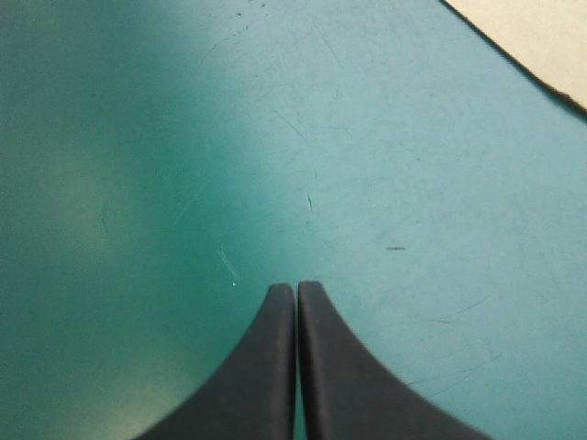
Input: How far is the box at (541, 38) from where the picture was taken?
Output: 0.260m
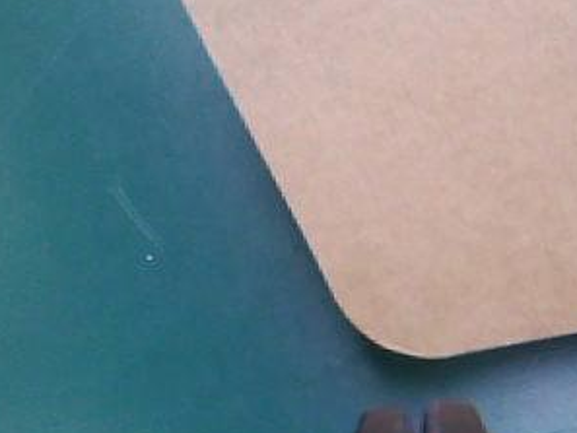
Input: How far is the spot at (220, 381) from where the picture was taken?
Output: 0.216m
